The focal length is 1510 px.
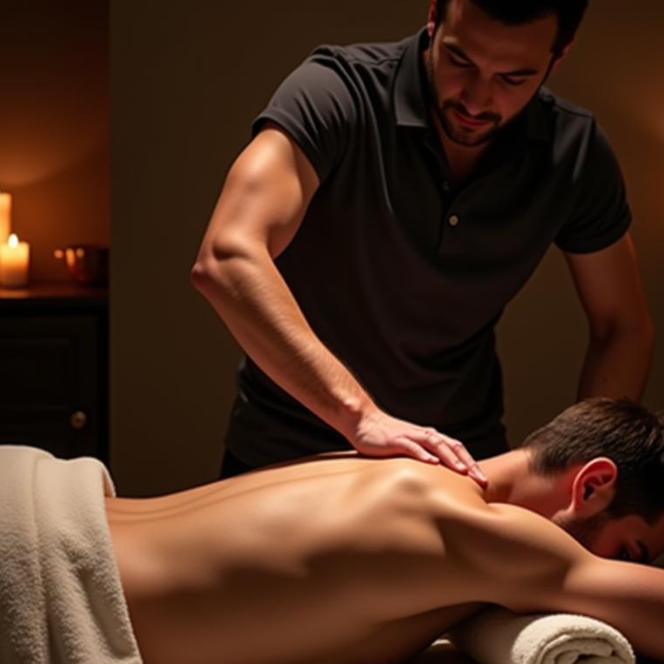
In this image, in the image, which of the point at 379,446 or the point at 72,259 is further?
the point at 72,259

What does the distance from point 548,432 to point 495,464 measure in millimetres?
85

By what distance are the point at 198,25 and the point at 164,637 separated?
2.16 m

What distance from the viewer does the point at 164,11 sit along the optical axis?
3661 millimetres

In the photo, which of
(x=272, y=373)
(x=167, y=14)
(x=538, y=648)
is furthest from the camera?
(x=167, y=14)

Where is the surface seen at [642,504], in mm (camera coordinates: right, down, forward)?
(413, 229, 1996)

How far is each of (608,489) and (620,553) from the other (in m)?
0.09

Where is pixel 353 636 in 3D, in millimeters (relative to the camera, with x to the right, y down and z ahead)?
(27, 377, 1857)

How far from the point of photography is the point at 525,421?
3732mm

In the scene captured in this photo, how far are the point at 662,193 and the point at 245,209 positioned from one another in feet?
5.97

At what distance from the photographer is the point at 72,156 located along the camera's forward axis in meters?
4.12

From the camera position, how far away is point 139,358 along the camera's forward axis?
3704mm

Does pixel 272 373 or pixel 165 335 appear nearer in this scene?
pixel 272 373

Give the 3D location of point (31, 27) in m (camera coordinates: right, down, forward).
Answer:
(-0.81, -0.82, 4.11)

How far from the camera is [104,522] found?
70.8 inches

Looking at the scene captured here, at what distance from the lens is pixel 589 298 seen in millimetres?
2586

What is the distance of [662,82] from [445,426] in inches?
62.2

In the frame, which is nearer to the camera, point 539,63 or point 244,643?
point 244,643

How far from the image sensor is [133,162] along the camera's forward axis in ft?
12.1

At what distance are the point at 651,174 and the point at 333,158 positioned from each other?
162cm

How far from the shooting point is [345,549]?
1832 mm

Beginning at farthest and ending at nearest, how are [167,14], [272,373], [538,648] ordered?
[167,14], [272,373], [538,648]

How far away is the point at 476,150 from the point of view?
237 centimetres
